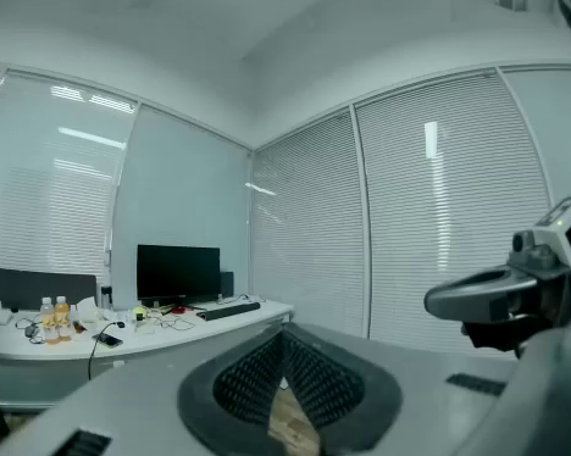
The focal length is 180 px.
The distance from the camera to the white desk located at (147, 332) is 69 centimeters.
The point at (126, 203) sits 104 centimeters from the camera.
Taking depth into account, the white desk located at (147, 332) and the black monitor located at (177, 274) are 49 centimeters apart.
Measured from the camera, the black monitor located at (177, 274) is 114 centimeters away.
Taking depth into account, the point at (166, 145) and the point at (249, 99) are 109 centimeters apart.
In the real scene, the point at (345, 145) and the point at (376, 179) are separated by 29 centimeters, point to point.
